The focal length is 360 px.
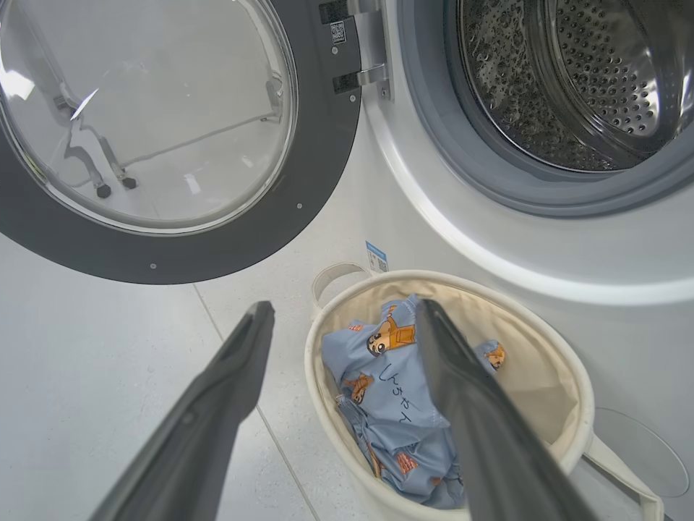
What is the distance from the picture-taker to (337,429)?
0.33 metres

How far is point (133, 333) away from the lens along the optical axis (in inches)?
33.82

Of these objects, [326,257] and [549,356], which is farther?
[326,257]

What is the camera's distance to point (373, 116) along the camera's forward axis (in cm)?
51.1

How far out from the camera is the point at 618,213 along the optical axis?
304mm

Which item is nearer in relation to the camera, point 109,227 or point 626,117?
point 109,227

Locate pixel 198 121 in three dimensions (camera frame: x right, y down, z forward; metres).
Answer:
(-0.171, -0.159, 0.403)

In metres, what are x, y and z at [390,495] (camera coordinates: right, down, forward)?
(0.033, 0.178, 0.267)

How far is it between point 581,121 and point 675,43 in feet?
0.49

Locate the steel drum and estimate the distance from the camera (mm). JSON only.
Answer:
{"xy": [572, 79], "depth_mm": 553}

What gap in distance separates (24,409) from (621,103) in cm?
125.3

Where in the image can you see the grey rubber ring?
[449, 144]

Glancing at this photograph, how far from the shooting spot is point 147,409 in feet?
2.17

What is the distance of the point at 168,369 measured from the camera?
2.420 feet

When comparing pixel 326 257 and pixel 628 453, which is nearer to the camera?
pixel 628 453

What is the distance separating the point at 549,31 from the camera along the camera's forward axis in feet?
1.73

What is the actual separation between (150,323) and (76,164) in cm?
60.4

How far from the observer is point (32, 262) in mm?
1283

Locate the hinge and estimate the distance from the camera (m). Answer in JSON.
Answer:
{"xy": [369, 50], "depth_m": 0.440}

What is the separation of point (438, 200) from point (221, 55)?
32.0 cm
